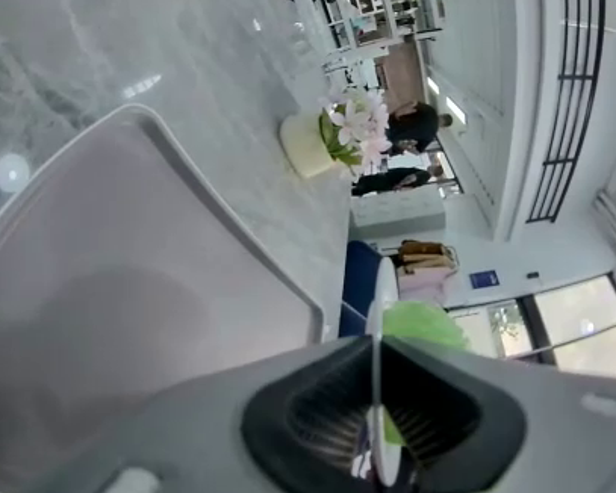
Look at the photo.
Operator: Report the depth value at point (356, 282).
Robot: 0.96 meters.
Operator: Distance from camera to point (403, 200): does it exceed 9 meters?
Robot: No.
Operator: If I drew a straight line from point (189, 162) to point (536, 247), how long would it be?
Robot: 4.76 meters.
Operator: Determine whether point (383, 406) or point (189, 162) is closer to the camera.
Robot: Point (383, 406).
